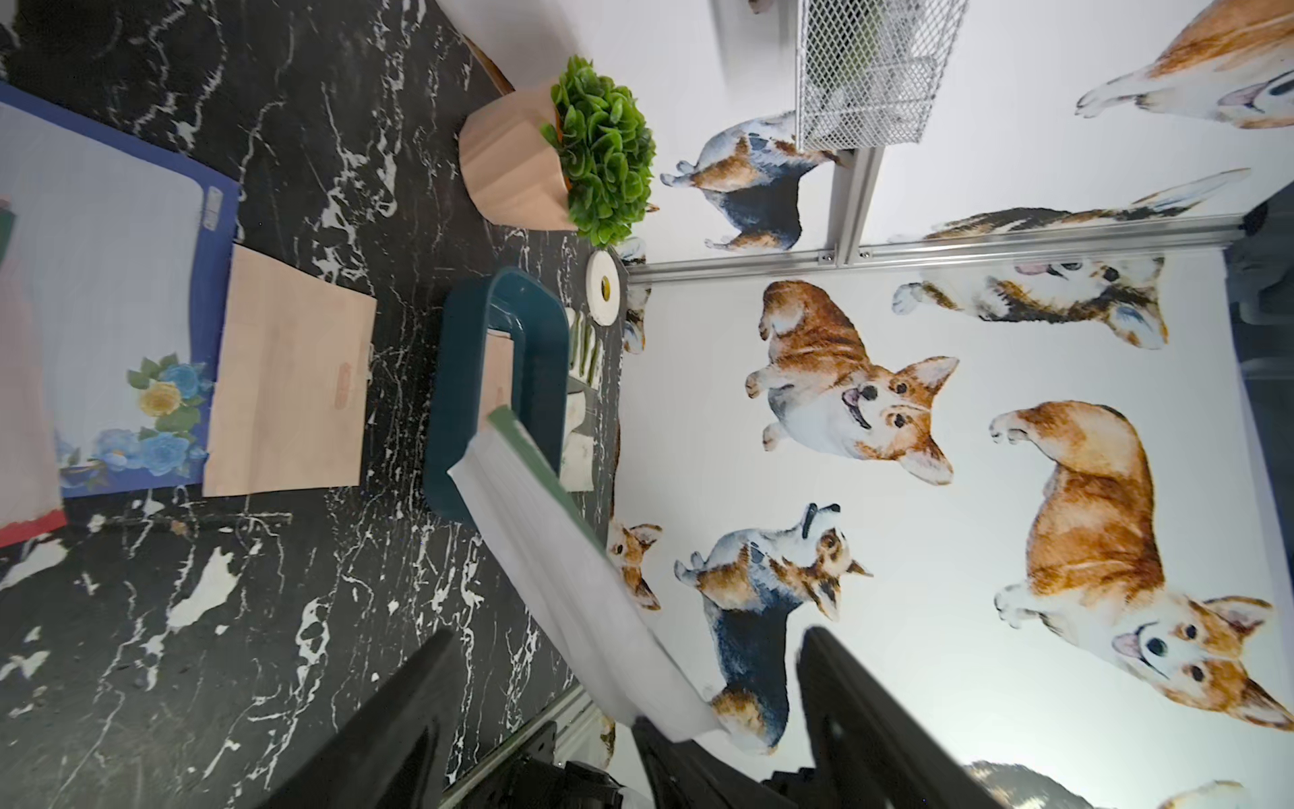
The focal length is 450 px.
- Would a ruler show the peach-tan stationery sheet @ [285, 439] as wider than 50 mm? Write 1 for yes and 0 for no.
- 1
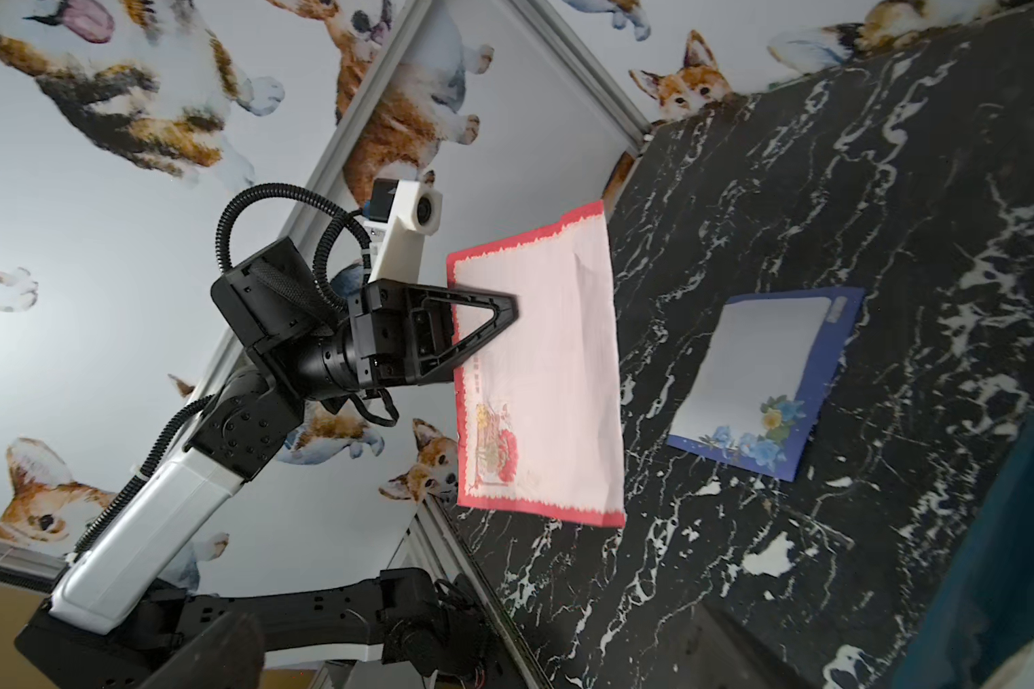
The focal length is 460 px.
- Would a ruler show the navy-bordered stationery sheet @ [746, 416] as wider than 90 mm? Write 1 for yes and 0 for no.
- 1
